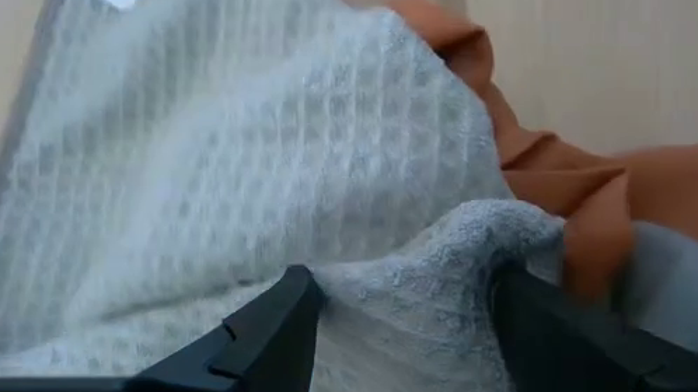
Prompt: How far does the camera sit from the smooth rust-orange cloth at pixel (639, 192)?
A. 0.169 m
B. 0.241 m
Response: A

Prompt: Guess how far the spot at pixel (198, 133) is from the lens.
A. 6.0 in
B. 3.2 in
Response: A

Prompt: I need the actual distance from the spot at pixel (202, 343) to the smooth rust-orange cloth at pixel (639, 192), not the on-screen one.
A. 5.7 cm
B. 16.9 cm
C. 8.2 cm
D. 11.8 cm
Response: B

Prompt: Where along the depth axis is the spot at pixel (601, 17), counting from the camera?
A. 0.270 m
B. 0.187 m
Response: B

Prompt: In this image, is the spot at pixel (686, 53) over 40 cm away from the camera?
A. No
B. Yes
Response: A

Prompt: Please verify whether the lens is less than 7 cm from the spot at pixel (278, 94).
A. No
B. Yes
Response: A

